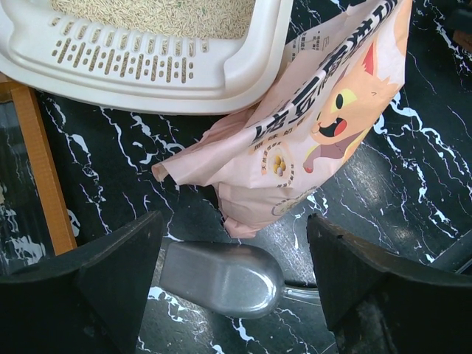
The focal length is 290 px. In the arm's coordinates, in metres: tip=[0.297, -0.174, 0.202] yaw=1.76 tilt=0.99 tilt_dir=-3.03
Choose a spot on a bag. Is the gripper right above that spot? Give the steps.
Bag: pixel (268, 154)
Spot straight below the gripper: (217, 215)
Offset right in the picture ≈ 0.031 m
Offset up in the picture ≈ 0.046 m
Picture right, in the arm's axes = (cos(yaw), sin(yaw)) = (cos(1.76), sin(1.76)) = (-0.188, 0.982)
Picture up, in the arm's axes = (-sin(yaw), cos(yaw)) = (-0.982, -0.188)
Move = offset right * picture right + offset up * picture up = 0.031 * (-0.188, 0.982) + 0.046 * (-0.982, -0.188) = (-0.051, 0.022) m
New position = tip + move = (0.297, -0.174) + (-0.051, 0.022) = (0.246, -0.152) m
Distance to move = sqrt((-0.051)^2 + 0.022^2) = 0.056 m
Lined up (within 0.02 m)? 0.056 >= 0.02, so no
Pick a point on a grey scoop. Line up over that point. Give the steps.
Grey scoop: pixel (234, 280)
Spot straight below the gripper: (217, 215)
Offset right in the picture ≈ 0.018 m
Offset up in the picture ≈ -0.067 m
Picture right, in the arm's axes = (cos(yaw), sin(yaw)) = (cos(1.76), sin(1.76)) = (-0.188, 0.982)
Picture up, in the arm's axes = (-sin(yaw), cos(yaw)) = (-0.982, -0.188)
Move = offset right * picture right + offset up * picture up = 0.018 * (-0.188, 0.982) + (-0.067) * (-0.982, -0.188) = (0.062, 0.030) m
New position = tip + move = (0.297, -0.174) + (0.062, 0.030) = (0.359, -0.144) m
Distance to move = sqrt(0.062^2 + 0.030^2) = 0.069 m
Already lined up (within 0.02 m)? 0.069 >= 0.02, so no
